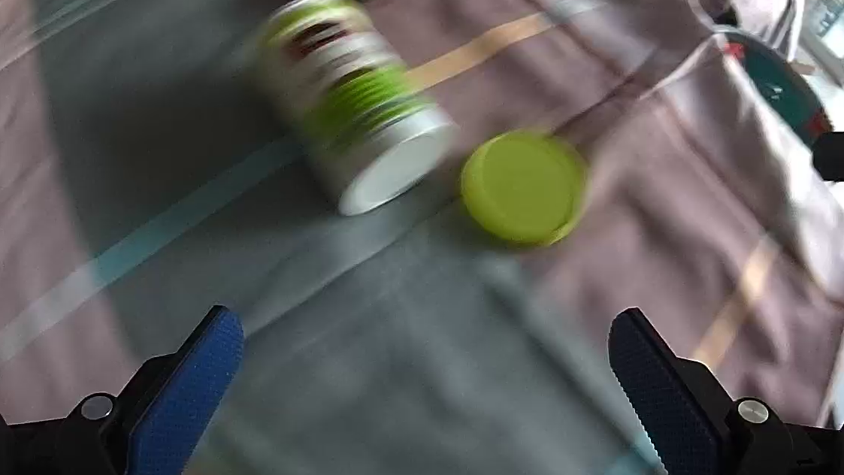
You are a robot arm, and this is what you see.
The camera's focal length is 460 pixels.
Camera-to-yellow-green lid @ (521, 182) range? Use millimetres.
About 206 mm from the camera.
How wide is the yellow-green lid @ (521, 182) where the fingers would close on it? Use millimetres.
It measures about 57 mm.
